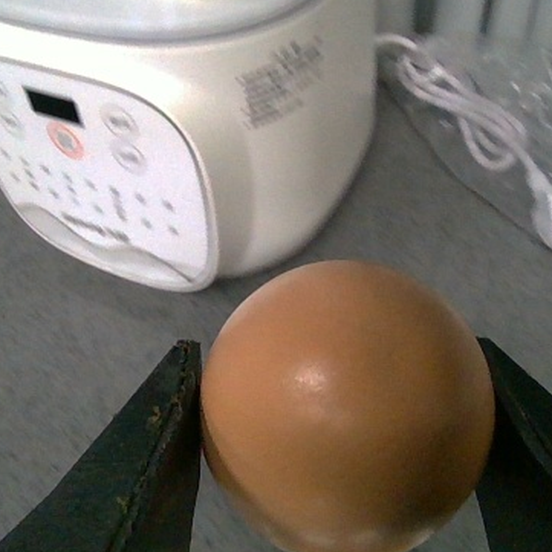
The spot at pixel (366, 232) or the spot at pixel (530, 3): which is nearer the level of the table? It's the spot at pixel (366, 232).
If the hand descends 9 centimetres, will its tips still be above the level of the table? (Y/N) Y.
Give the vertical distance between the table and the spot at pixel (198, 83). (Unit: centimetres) It's 15.0 centimetres up.
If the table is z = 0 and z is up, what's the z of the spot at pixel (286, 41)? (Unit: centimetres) Its height is 15.5 centimetres.
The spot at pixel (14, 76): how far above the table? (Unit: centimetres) It's 14.4 centimetres up.
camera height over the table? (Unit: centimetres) The camera is at 28.5 centimetres.
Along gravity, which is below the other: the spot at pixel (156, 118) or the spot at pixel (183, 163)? It's the spot at pixel (183, 163).
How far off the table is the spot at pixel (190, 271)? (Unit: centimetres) Its height is 4.5 centimetres.
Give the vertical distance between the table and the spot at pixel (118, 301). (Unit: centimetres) It's 0.0 centimetres up.
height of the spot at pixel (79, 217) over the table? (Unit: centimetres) It's 6.2 centimetres up.
